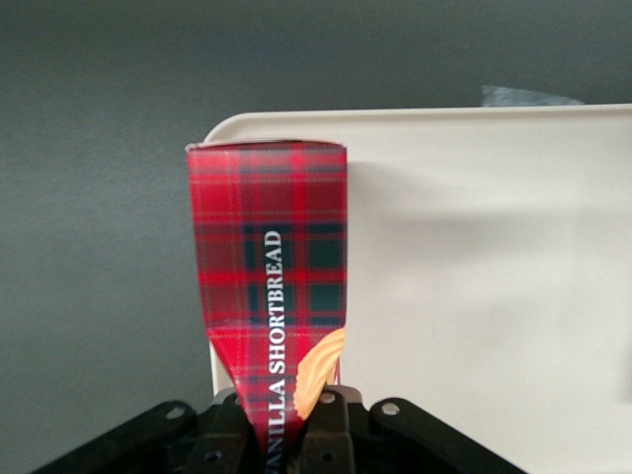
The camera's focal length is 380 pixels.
I'm wondering how far point (x=441, y=303) is from the box @ (x=272, y=286). Roughly is fine. Don't use digits.
Nineteen centimetres.

How far back from the lens is the box @ (x=272, y=286)? Roughly is fine. Don't use digits.
Ten centimetres.

Is point (x=441, y=303) nearer than 12 centimetres to the camera or not? Yes or no?
No.

Range to point (x=301, y=273)? Roughly is fine. Don't use digits.
Ten centimetres.

How far does point (x=466, y=24) lie from the point of view of this shot? Roughly is fine. Don't use digits.
Twenty-four centimetres.

Is the camera more than 40 centimetres away from point (x=501, y=246)? Yes or no?
No.

How far does point (x=571, y=22) lie from the point of view of this shot? Roughly is fine. Don't use digits.
Twenty-four centimetres.

distance camera point (x=54, y=238)
Roughly is fine. Don't use digits.
Twenty-four centimetres.

